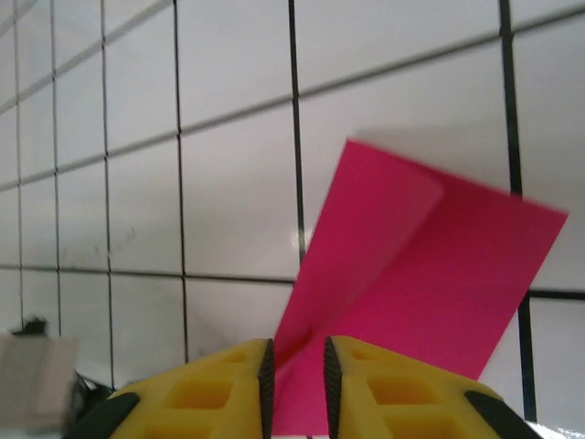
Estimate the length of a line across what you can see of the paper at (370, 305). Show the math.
True span ≈ 9.3 cm
Endpoints: (298, 279), (492, 350)
Apparent span = √((492 − 298)² + (350 − 279)²) = 207 px
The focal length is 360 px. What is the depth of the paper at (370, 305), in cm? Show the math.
Depth = focal length × true span / apparent span = 360 × 9.3 / 207 = 16.2 cm
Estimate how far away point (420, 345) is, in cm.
15.7
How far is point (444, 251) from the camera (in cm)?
15.2
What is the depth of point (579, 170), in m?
0.126
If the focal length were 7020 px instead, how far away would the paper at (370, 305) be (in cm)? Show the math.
Depth = focal length × true span / apparent span = 7020 × 9.3 / 207 = 315.4 cm
